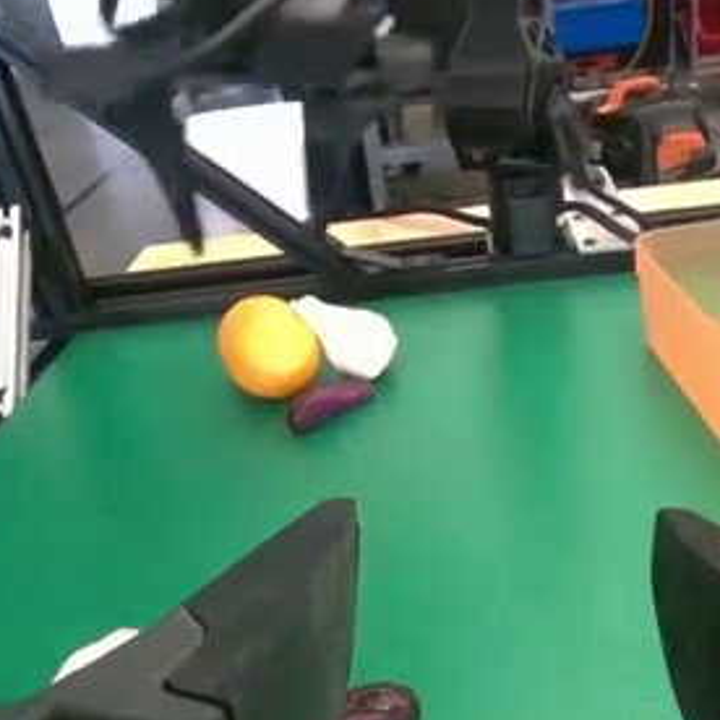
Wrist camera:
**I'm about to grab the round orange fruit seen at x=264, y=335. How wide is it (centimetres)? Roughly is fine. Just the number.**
7

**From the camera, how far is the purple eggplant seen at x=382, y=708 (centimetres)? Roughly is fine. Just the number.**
30

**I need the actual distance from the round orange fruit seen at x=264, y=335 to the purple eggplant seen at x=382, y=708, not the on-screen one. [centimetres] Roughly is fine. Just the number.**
28

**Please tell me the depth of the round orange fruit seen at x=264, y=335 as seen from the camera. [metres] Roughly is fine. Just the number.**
0.52

